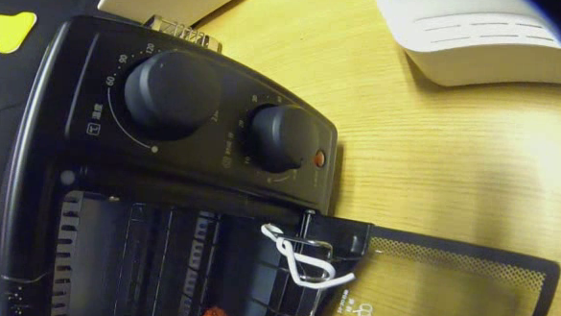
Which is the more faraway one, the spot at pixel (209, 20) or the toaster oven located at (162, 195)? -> The spot at pixel (209, 20) is further away.
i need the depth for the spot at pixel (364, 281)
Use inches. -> I'd say 7.5 in.
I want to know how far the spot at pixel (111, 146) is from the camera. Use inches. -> 3.6 in.
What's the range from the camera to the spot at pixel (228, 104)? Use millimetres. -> Depth: 132 mm.
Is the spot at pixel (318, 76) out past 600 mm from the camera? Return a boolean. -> false
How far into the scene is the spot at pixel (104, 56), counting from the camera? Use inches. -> It's 3.7 in away.
